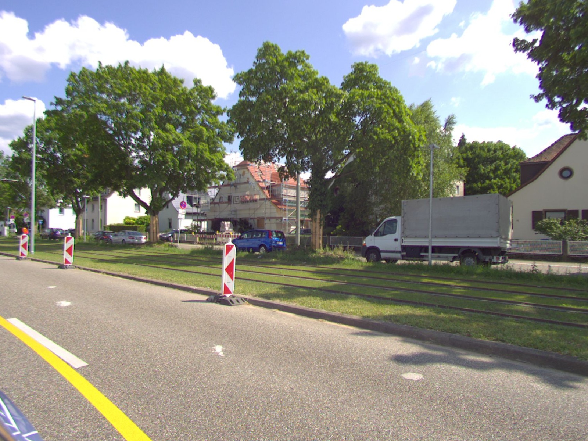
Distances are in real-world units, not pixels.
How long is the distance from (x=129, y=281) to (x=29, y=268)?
603 cm

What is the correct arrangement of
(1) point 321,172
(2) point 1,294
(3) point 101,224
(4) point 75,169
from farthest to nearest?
1. (3) point 101,224
2. (4) point 75,169
3. (1) point 321,172
4. (2) point 1,294

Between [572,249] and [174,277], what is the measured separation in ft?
61.7

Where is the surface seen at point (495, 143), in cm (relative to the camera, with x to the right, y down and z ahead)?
(2278, -848, 4152)

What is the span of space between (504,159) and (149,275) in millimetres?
41700

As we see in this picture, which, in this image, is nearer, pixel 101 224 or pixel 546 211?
pixel 546 211

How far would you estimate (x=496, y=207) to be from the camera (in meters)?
13.3

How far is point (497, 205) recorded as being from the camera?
13274 millimetres

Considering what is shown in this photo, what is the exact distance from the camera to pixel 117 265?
50.1 ft

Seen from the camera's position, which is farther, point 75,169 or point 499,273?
point 75,169

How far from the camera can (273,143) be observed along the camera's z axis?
1983cm

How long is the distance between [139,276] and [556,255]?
69.6 feet

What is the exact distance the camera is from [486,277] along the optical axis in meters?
11.5

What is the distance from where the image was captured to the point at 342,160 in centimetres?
2186

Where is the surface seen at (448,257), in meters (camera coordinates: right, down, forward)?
(6.18, 1.42, 14.76)

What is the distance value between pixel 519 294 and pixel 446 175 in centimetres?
1620

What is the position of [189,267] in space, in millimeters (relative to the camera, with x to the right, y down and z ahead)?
(-4227, 1853, 14782)

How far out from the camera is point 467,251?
14996mm

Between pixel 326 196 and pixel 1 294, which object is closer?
pixel 1 294

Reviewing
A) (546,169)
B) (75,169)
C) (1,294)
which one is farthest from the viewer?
(75,169)

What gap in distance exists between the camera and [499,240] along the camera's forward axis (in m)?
13.1

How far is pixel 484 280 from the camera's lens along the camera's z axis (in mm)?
10843

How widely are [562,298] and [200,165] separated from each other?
89.3ft
